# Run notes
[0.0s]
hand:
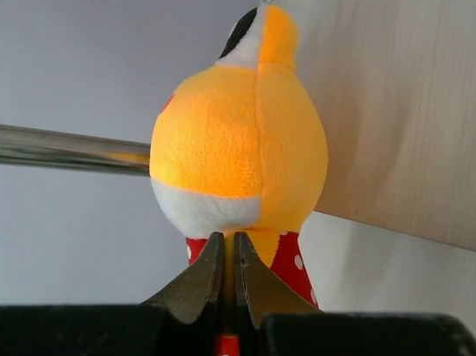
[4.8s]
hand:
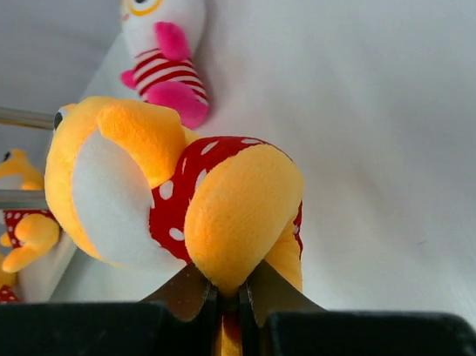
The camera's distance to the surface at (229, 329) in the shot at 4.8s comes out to four inches.
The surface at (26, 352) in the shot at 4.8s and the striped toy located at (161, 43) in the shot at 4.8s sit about thirteen inches from each other.
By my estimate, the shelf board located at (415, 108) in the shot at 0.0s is six inches from the camera.
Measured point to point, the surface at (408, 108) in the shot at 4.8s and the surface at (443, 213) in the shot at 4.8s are three inches apart.
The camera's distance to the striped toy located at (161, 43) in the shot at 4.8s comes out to thirteen inches.
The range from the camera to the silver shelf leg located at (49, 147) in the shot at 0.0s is eight inches.
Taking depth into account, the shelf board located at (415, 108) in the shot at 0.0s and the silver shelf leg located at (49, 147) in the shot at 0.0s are eight inches apart.
